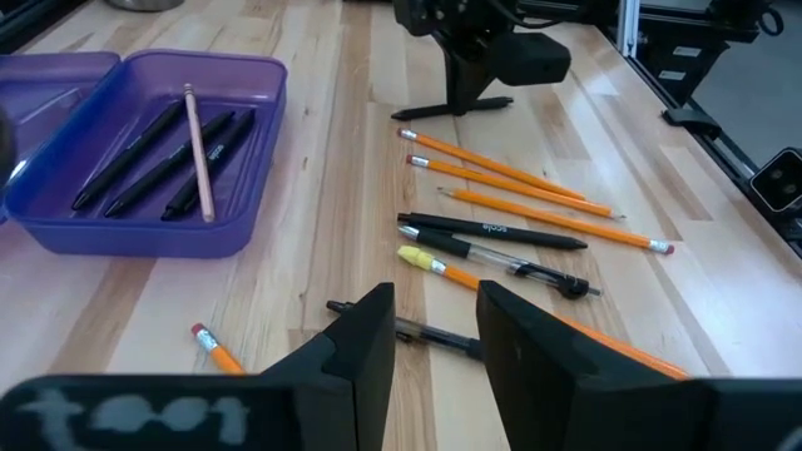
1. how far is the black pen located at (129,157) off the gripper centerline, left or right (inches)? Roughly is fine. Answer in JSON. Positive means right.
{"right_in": -9}
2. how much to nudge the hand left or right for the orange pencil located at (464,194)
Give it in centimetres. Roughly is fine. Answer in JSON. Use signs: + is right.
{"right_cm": 4}
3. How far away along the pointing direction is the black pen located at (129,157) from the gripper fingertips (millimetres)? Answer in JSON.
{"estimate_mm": 211}
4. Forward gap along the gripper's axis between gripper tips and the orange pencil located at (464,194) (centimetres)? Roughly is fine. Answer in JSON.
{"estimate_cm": 22}
